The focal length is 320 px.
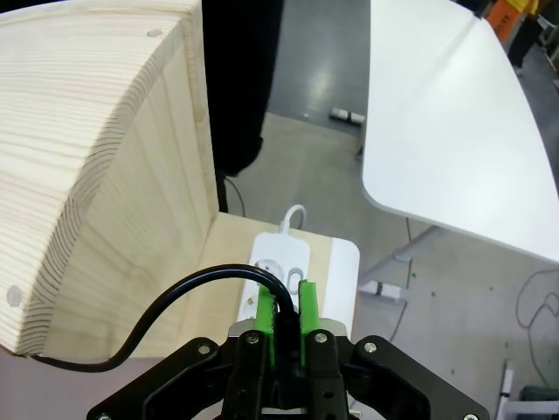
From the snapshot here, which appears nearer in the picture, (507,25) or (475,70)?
(475,70)

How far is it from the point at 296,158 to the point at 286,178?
0.433 feet

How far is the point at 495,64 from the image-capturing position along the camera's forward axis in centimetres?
87.1

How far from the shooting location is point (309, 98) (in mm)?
1818

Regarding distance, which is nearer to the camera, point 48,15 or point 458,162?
point 48,15

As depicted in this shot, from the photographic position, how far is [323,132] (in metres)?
1.715

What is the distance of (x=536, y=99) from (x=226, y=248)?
3.579 m

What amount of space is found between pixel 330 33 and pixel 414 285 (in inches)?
75.99

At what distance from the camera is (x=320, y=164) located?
1.619 meters

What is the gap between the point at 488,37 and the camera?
97.5cm

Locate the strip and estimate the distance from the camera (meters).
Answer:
(285,255), 0.367 meters

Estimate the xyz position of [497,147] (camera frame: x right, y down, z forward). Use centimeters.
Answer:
(55.7, -17.8, 66.6)

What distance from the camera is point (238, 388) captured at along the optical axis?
0.263 ft

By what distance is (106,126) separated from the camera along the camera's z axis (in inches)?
4.53

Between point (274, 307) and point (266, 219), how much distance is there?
1.327 meters

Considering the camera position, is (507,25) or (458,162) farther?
(507,25)

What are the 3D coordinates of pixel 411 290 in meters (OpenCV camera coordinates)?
(0.626, 0.352, 1.395)

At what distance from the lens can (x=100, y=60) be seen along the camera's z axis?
5.10 inches
